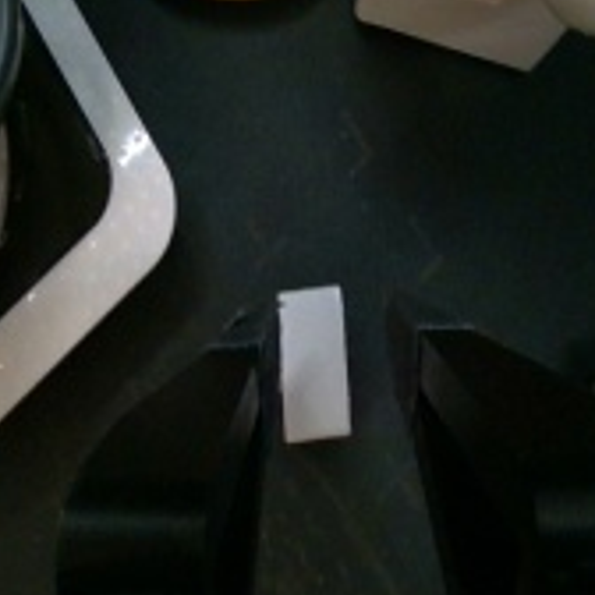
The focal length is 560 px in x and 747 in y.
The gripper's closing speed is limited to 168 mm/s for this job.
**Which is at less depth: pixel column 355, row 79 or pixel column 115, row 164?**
pixel column 115, row 164

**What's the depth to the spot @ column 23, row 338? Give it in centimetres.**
17.6

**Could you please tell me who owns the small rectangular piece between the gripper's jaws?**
Sorry, the photo can't show that.

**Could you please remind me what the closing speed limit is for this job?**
The closing speed limit for this job is 168 mm/s.

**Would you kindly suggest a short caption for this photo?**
Gripper over a pale rectangle on a dark surface

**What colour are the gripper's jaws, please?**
The gripper's jaws are black.

